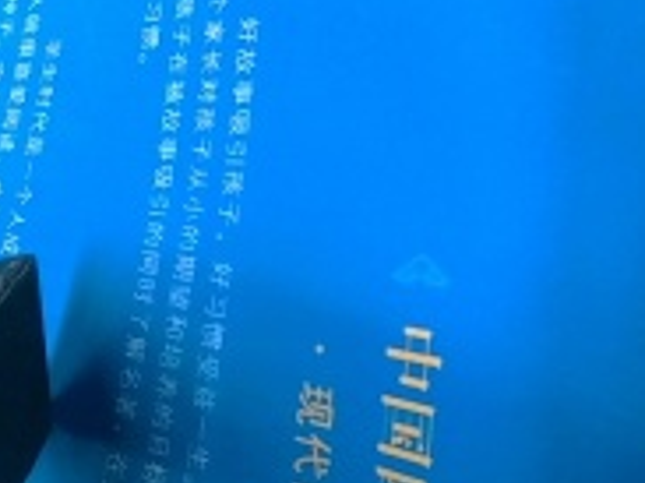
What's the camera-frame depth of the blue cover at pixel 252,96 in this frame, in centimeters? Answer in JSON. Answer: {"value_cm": 13}
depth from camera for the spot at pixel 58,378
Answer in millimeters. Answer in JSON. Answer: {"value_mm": 118}
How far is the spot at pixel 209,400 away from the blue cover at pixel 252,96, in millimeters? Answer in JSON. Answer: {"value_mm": 51}
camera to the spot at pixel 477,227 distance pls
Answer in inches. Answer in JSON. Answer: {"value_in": 5}
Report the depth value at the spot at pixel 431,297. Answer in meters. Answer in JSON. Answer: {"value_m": 0.12}
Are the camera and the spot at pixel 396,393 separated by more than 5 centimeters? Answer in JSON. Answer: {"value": true}
